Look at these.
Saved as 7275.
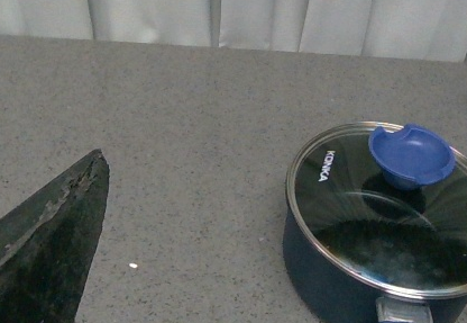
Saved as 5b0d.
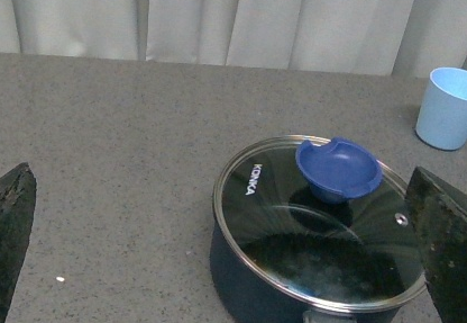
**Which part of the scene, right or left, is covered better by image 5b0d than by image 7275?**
right

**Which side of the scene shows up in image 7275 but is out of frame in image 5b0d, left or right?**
left

